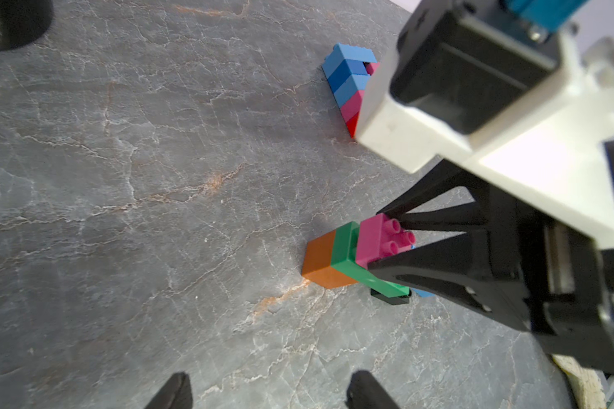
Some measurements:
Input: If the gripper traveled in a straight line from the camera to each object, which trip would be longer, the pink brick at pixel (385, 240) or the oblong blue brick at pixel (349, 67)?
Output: the oblong blue brick
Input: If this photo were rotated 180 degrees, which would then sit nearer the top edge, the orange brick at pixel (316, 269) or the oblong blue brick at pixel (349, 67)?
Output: the orange brick
